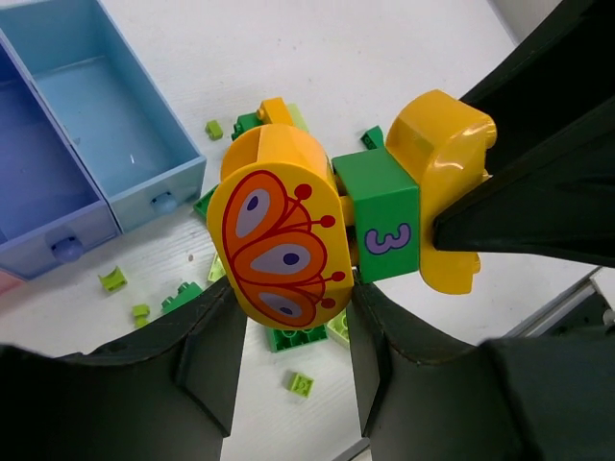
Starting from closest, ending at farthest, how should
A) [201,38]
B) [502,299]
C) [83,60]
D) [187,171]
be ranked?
[187,171] < [83,60] < [201,38] < [502,299]

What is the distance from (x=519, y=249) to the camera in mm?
112

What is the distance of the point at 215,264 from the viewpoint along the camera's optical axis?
12.25 inches

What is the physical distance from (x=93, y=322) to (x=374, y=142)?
315 millimetres

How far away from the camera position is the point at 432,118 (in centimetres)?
10.8

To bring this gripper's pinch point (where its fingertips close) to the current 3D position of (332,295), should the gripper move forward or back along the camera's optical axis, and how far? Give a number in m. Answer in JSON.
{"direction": "back", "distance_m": 0.028}

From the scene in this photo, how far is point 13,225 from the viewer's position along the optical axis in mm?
287

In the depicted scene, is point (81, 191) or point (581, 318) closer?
point (81, 191)

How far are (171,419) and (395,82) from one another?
1.561ft

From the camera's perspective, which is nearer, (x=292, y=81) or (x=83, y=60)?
(x=83, y=60)

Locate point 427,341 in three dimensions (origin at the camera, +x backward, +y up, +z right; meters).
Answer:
(-0.077, -0.022, 0.024)

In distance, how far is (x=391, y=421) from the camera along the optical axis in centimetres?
7.3

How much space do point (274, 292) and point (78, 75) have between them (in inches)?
13.20

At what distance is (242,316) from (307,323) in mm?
25

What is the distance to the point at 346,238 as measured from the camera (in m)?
0.111

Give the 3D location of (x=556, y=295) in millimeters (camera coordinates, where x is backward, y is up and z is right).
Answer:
(-451, -72, 299)

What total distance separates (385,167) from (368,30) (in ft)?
1.443

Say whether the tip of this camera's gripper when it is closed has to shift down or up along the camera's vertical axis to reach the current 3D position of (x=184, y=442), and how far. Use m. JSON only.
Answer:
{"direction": "down", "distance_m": 0.027}

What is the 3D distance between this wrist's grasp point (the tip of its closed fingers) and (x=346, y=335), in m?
0.202

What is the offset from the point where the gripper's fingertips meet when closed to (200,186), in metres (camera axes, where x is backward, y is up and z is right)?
(-0.174, 0.058, -0.089)

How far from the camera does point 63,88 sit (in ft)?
1.077

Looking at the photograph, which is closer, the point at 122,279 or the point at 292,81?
the point at 122,279

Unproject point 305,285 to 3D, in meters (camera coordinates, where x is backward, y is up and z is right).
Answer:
(-0.119, -0.016, -0.002)

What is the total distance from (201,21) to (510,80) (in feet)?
1.244

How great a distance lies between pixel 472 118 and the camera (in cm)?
10.1

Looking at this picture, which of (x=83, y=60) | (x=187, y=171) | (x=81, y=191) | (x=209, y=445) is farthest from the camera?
(x=83, y=60)

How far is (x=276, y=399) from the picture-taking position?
31.6cm
